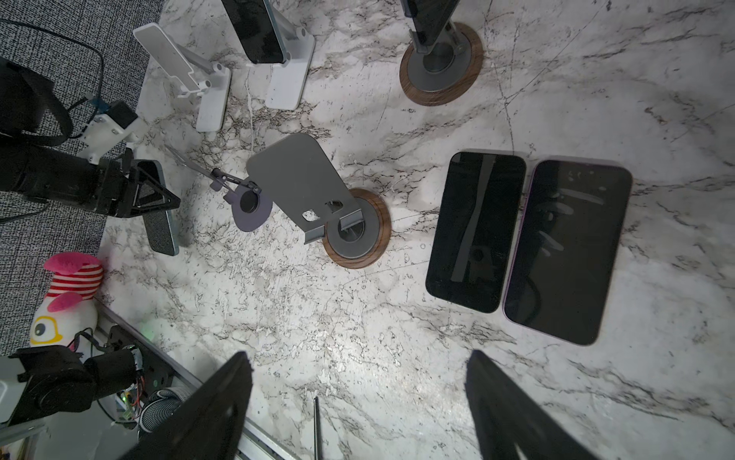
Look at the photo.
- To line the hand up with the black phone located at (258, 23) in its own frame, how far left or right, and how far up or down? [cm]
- Go 12.8 centimeters left and 15.3 centimeters up.
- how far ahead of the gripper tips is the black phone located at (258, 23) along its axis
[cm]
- Something like 33.1 centimeters.
